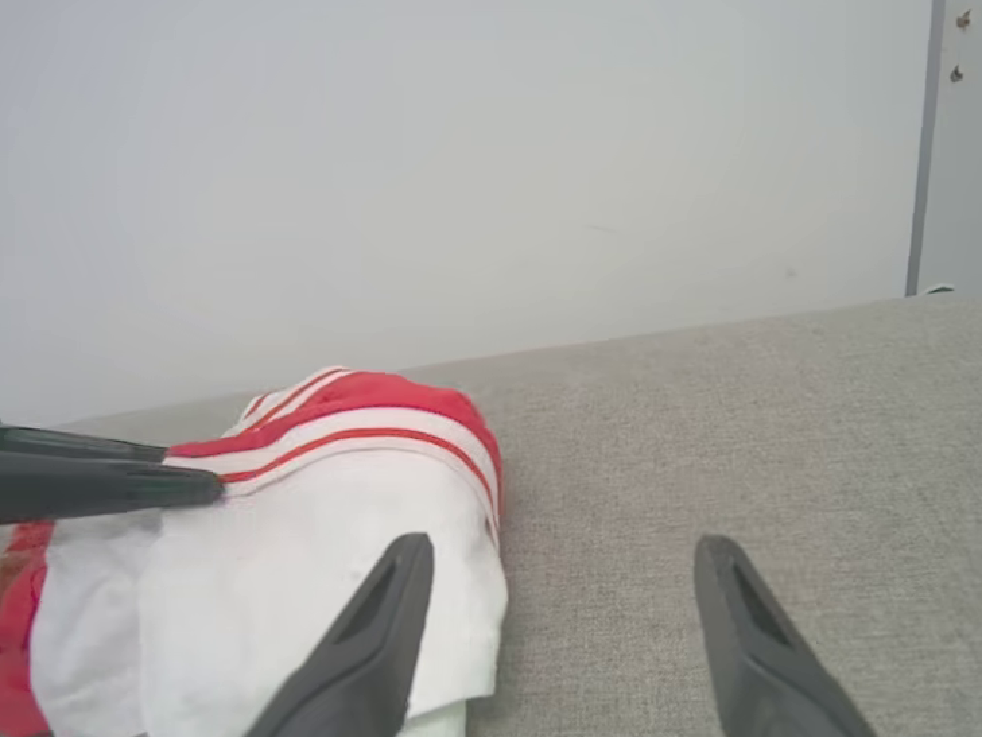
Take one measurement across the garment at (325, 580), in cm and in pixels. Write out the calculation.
Actual size ≈ 13.8 cm
Edge pixels: (31, 628), (498, 552)
Size in pixels = √((498 − 31)² + (628 − 552)²) = 473 px
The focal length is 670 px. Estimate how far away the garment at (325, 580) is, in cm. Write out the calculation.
Depth = focal length × actual size / size in pixels = 670 × 13.8 / 473 = 19.5 cm
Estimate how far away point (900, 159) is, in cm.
53.6
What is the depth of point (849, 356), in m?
0.340
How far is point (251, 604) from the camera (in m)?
0.192
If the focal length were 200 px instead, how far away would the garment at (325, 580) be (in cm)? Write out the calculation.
Depth = focal length × actual size / size in pixels = 200 × 13.8 / 473 = 5.8 cm
